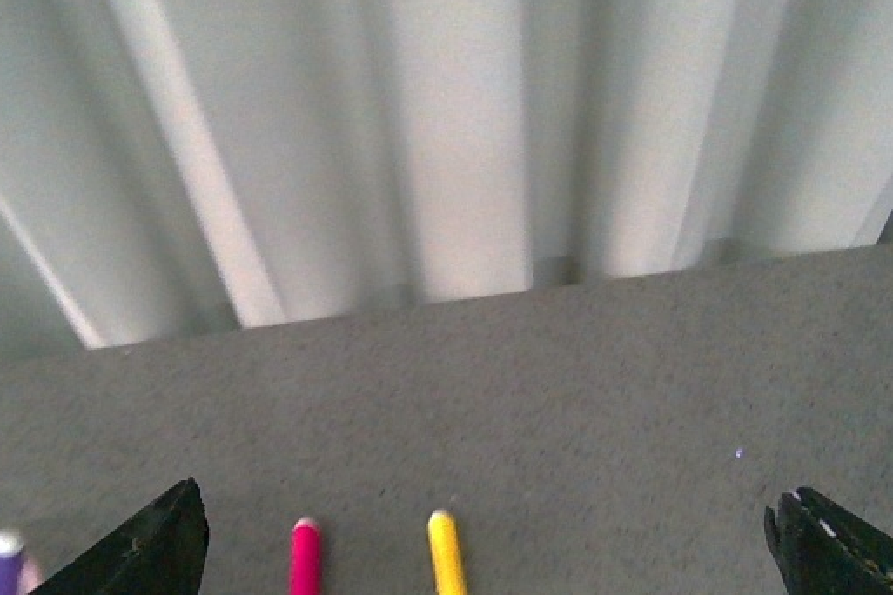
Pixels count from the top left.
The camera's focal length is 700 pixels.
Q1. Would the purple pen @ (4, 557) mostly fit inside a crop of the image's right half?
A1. no

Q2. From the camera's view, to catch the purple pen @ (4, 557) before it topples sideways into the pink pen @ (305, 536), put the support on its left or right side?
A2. right

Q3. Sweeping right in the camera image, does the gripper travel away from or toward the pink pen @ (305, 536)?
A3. away from

